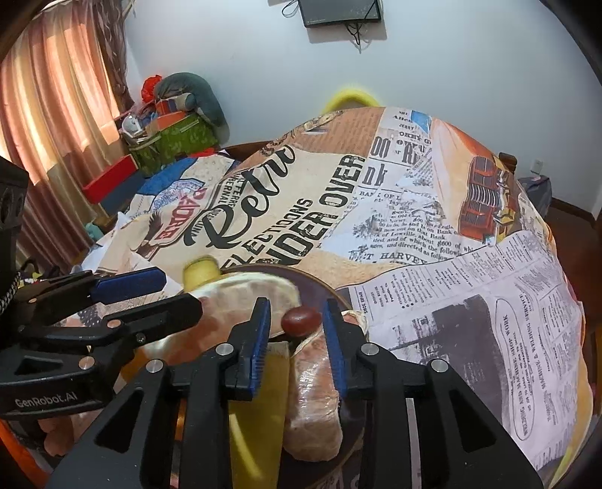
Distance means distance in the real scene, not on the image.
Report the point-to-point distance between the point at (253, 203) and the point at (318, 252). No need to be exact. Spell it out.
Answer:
Sixteen centimetres
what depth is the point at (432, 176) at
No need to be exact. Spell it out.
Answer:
Thirty-one centimetres
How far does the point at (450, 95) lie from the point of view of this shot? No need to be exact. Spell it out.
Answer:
Eighty-one centimetres
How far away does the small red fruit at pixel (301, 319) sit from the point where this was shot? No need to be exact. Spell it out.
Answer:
Fifteen centimetres
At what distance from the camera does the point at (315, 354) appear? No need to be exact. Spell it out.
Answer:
Thirteen centimetres
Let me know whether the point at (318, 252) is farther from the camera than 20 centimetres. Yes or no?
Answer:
Yes
